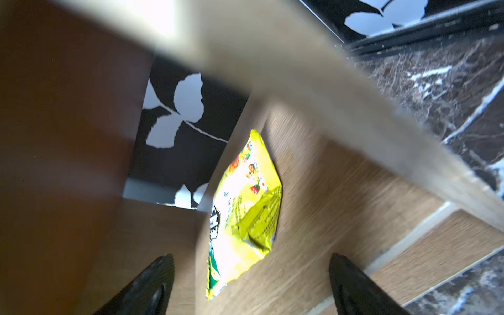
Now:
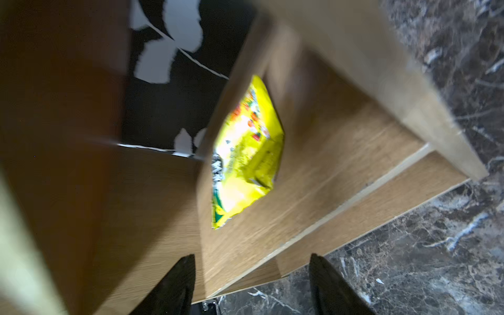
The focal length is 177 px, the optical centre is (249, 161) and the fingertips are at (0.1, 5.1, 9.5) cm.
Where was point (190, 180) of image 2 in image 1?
[190, 235]
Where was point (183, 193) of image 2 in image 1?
[183, 250]
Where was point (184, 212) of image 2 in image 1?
[180, 273]
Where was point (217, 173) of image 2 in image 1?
[213, 229]
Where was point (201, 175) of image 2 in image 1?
[202, 230]
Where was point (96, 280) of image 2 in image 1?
out of view
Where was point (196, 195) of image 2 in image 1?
[195, 253]
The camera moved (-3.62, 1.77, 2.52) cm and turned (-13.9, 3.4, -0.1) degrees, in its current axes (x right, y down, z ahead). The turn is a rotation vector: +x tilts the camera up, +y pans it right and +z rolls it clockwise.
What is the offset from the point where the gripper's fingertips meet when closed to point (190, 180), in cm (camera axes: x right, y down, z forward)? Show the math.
Same point in image 1: (190, 235)
Lens distortion: small, but non-square pixels can throw off triangulation
Depth by eye ≈ 32.4 cm
Right of the camera ≈ -10.9 cm
Down from the camera ≈ 3.1 cm
Offset = (right, down, depth) - fingertips = (-10.9, 3.1, 32.4) - (0.1, 5.1, 9.5) = (-11.0, -2.0, 22.9) cm
Between the fingers? no
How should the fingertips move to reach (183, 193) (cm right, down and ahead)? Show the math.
Same point in image 1: (183, 250)
Lens distortion: small
Corrected for the turn = (183, 250) rotated by (13.9, -3.4, 0.1) degrees = (177, 202)
Disparity in y = 202 - 193 = 9 px, too small to triangulate
Depth by eye ≈ 30.3 cm
Right of the camera ≈ -11.3 cm
Down from the camera ≈ 5.1 cm
Offset = (right, down, depth) - fingertips = (-11.3, 5.1, 30.3) - (0.1, 5.1, 9.5) = (-11.4, 0.0, 20.8) cm
Between the fingers? no
